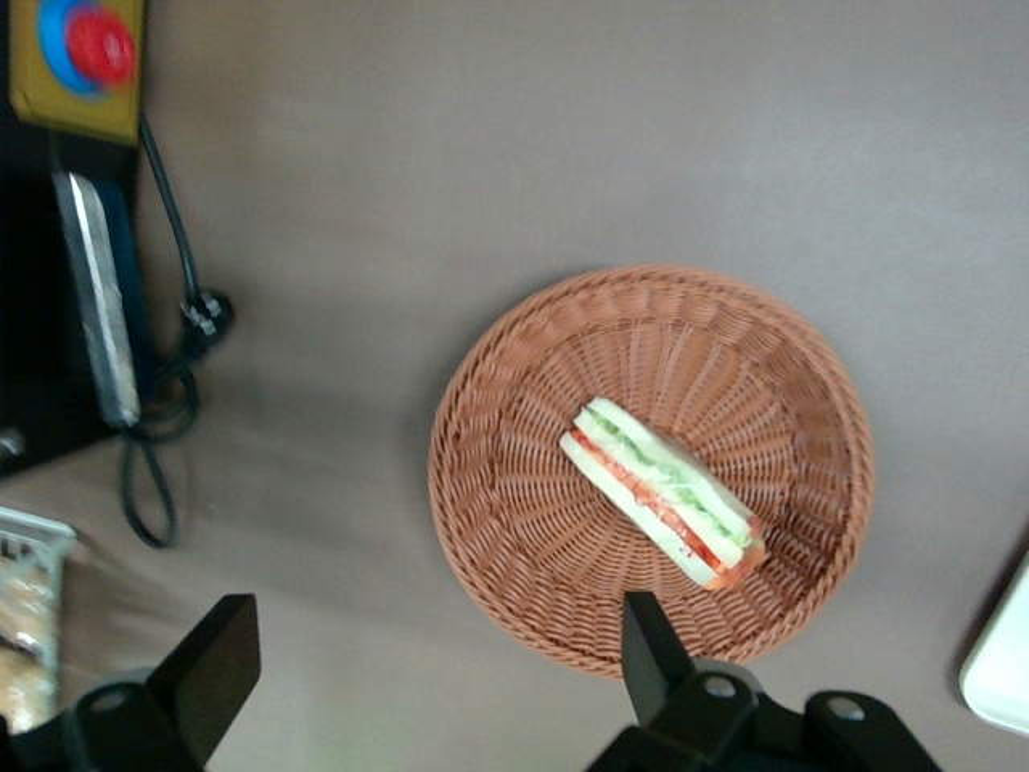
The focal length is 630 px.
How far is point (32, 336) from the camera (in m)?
0.399
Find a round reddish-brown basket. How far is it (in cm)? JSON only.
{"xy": [515, 547], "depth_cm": 48.0}
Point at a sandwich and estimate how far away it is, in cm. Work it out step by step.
Position in the image: (663, 515)
Edges: (581, 409), (749, 573)
Size in pixels = sqrt((749 - 581)^2 + (573 - 409)^2) = 235 px
True size ≈ 15.0 cm
Depth = focal length * true size / size in pixels = 630 * 15.0 / 235 = 40.2 cm
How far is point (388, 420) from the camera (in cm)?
48.5
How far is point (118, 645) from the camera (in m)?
0.569
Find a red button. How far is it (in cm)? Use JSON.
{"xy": [82, 66], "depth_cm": 37.4}
